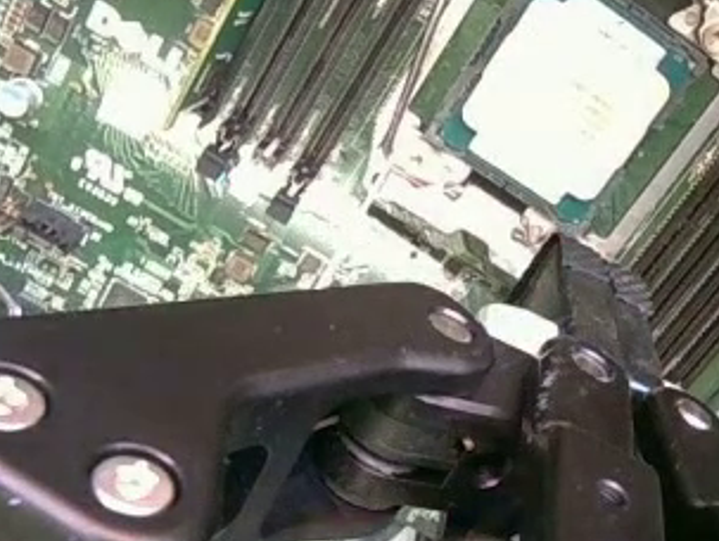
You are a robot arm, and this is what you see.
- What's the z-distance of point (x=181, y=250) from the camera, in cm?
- It's about 28.3 cm away.
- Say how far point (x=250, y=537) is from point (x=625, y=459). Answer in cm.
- roughly 4.2 cm
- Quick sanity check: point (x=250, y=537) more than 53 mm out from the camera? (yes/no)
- Yes
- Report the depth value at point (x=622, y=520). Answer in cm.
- The camera is 8.7 cm from point (x=622, y=520).
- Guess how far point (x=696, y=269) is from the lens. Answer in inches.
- Its depth is about 10.2 in.
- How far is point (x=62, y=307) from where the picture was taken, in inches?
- It's 11.7 in away.
